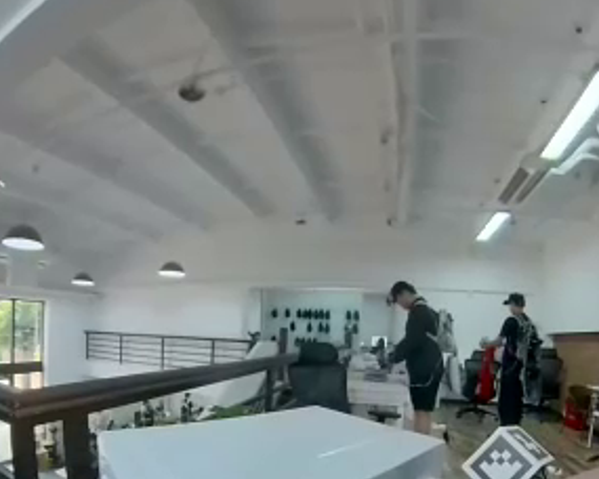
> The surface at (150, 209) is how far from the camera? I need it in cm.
580.1 centimeters.
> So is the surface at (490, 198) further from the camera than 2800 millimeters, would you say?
Yes.
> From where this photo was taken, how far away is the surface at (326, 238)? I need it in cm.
586.4 centimeters.
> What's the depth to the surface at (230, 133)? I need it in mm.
4202 millimeters.
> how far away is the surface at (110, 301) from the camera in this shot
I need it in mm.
5832 millimeters.
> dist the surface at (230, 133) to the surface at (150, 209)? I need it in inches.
101.7 inches.
